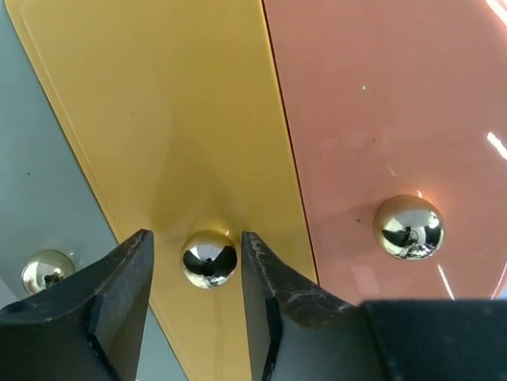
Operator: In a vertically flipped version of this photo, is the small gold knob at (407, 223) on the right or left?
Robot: right
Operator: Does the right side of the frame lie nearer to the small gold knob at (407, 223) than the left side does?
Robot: yes
